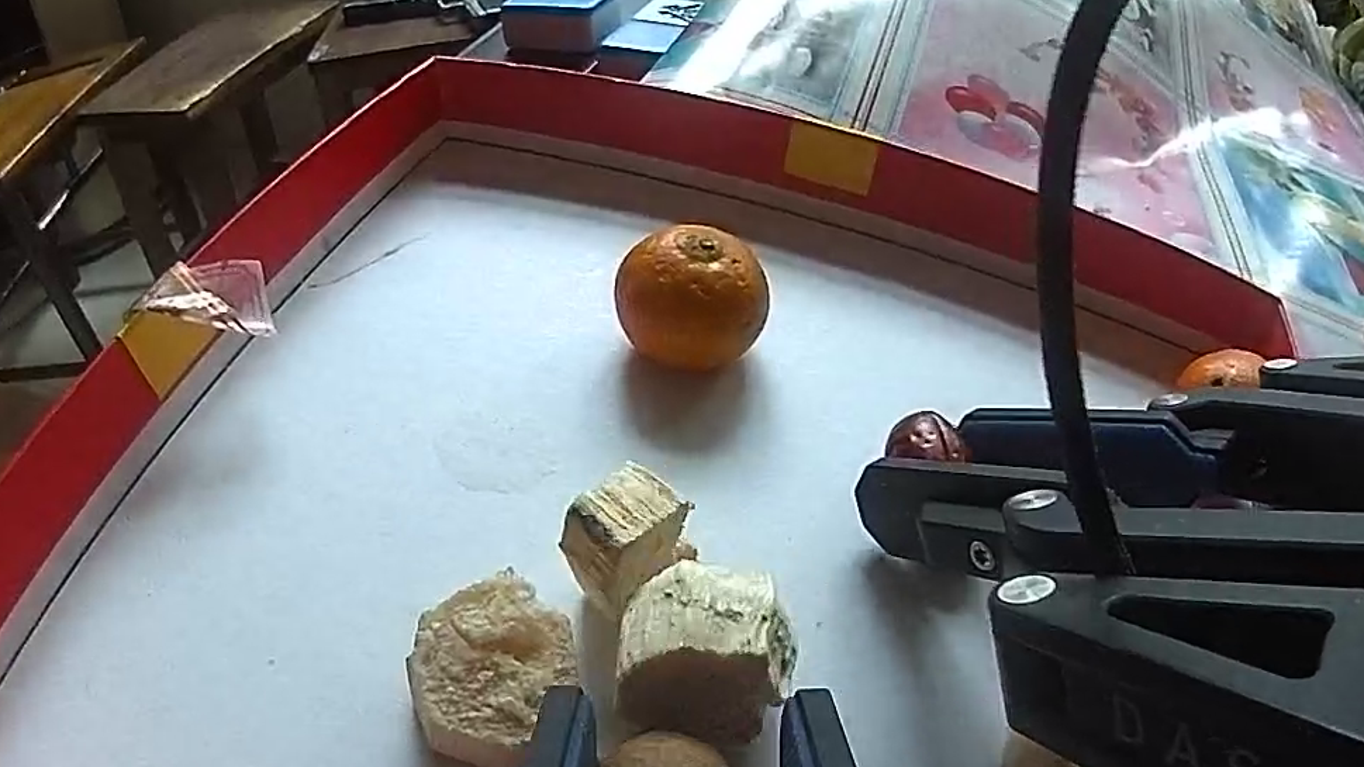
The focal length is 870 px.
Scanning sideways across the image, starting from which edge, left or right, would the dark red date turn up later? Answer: left
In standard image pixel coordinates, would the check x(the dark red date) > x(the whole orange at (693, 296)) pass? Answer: yes
